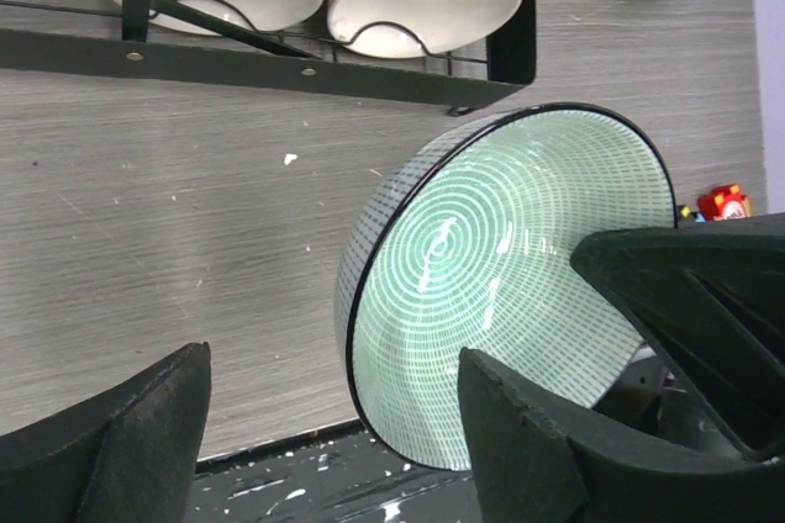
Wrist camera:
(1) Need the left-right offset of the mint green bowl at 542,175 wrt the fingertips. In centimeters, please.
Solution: 6 centimeters right, roughly.
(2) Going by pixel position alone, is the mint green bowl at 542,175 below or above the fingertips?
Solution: In the photo, the mint green bowl at 542,175 is above the fingertips.
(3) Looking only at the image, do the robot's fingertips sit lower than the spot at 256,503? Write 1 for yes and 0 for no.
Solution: 0.
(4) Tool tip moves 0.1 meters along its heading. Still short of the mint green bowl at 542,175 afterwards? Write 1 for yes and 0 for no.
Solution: 0
